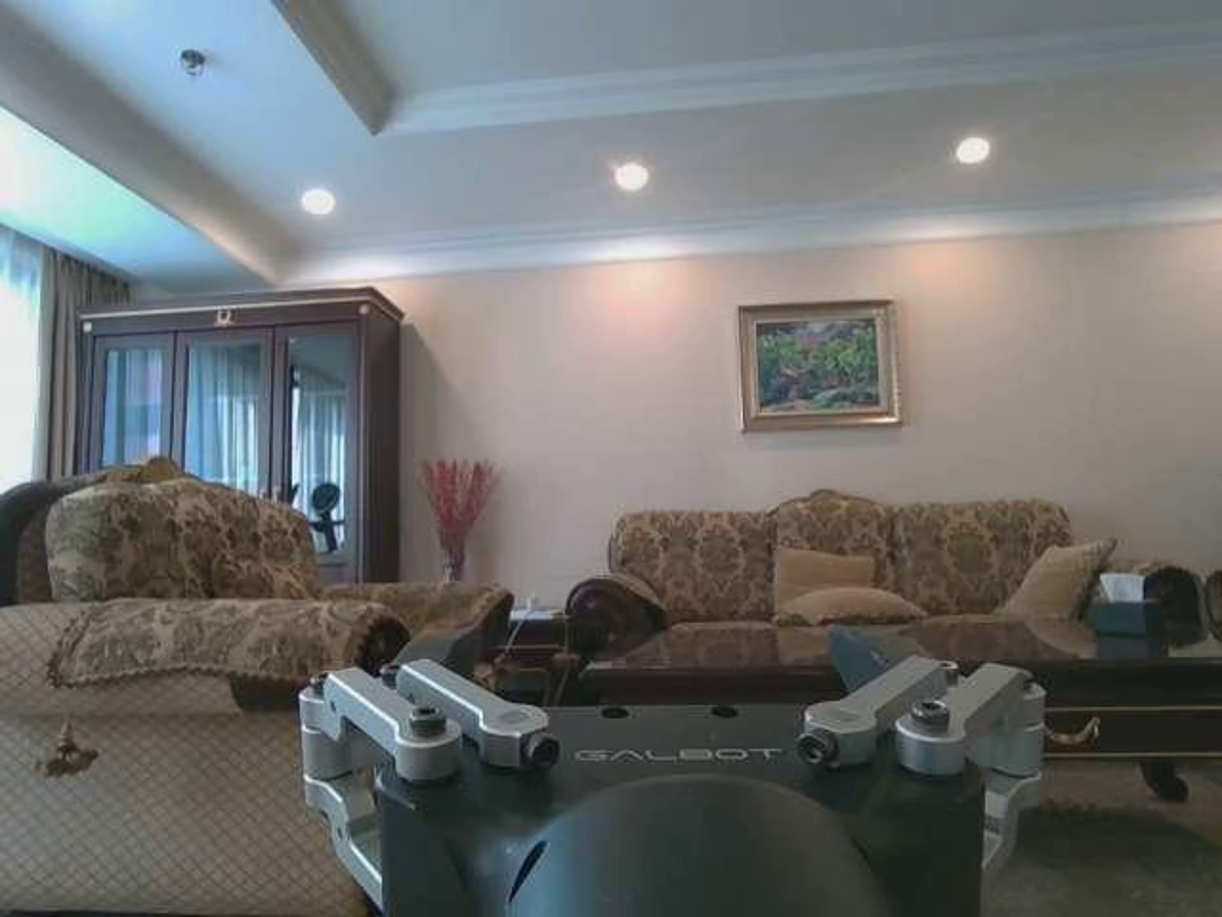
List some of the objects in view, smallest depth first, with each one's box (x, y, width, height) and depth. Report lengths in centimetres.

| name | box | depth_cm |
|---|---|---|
| brown floral sofa | [0, 470, 512, 447] | 145.1 |
| blue tissue box | [1086, 600, 77, 36] | 191.9 |
| beige cushion | [773, 586, 153, 41] | 282.6 |
| beige cushion | [1001, 539, 116, 82] | 291.6 |
| beige cushion | [773, 546, 101, 63] | 332.6 |
| brown floral sofa | [567, 491, 527, 176] | 342.6 |
| dark wooden cabinet | [76, 288, 327, 293] | 369.8 |
| glass vase | [443, 544, 23, 39] | 372.5 |
| framed painting | [739, 300, 162, 132] | 383.0 |
| grey curtain | [34, 248, 96, 232] | 387.2 |

